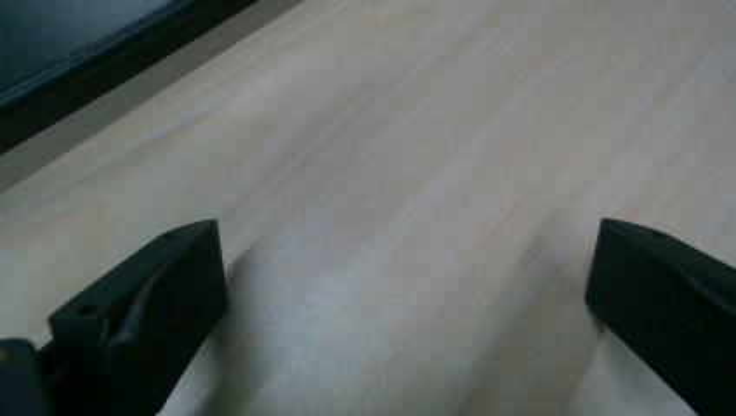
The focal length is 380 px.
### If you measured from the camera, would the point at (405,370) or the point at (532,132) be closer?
The point at (405,370) is in front.

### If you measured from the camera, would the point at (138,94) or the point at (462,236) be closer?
The point at (462,236) is in front.

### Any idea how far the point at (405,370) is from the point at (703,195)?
Somewhere around 0.118 metres.

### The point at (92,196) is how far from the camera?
Depth: 0.132 metres.

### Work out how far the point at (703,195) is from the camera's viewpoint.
0.128 metres.

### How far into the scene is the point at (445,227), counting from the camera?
0.125 metres.

